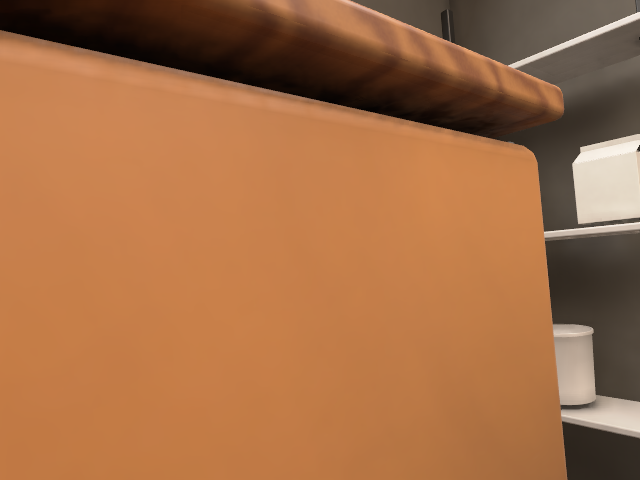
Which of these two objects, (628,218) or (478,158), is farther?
(628,218)

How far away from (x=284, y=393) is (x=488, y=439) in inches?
7.86

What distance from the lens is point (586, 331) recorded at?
116.2 cm

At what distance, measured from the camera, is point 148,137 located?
21.3cm

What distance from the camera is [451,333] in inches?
13.36

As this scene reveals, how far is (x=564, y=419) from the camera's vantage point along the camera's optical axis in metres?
1.117

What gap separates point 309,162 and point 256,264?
0.070m

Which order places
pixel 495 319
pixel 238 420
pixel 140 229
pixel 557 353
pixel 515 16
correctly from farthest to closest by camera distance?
pixel 515 16 → pixel 557 353 → pixel 495 319 → pixel 238 420 → pixel 140 229

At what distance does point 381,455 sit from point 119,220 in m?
0.208

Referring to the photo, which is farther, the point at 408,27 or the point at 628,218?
the point at 628,218

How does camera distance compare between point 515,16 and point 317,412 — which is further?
point 515,16

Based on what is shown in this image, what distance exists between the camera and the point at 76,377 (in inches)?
7.33

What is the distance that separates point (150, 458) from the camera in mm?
201

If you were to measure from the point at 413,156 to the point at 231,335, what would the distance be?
0.606 feet

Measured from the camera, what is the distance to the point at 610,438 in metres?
1.290

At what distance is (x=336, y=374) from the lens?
0.883 ft

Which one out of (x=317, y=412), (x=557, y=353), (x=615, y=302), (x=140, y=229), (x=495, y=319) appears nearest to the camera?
(x=140, y=229)

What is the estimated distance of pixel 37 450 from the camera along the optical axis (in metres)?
0.176

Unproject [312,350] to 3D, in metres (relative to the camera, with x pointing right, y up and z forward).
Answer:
(-0.004, -0.063, 0.260)

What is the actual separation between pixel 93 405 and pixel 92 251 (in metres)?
0.064

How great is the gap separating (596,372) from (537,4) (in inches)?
44.39

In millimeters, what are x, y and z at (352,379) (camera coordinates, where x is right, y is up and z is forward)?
(20, -84, 276)

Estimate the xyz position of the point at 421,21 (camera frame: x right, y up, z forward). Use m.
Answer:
(0.348, 0.749, 1.574)
